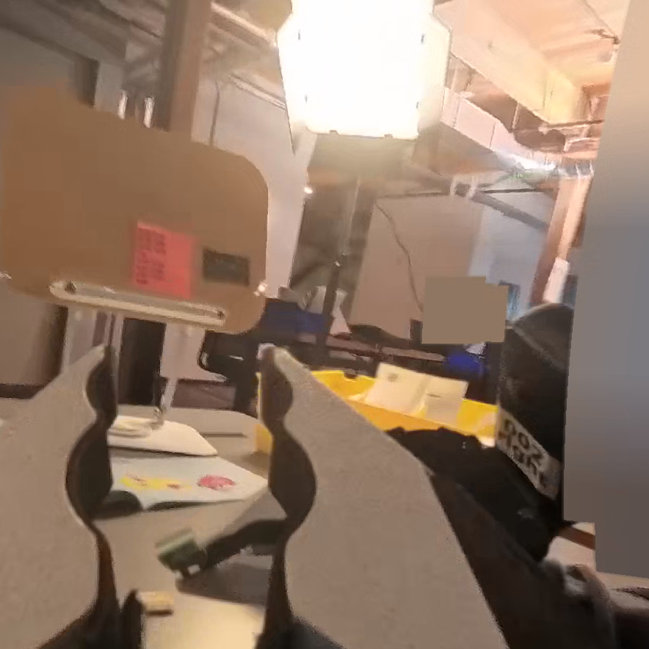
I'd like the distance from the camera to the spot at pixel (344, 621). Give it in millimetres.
68 millimetres.
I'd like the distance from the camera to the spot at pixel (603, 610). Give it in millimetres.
323 millimetres.
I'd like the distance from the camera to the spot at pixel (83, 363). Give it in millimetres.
114 millimetres.
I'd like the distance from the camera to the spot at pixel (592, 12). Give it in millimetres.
5381 millimetres.
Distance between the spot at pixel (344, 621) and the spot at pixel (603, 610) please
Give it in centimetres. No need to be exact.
31 centimetres.
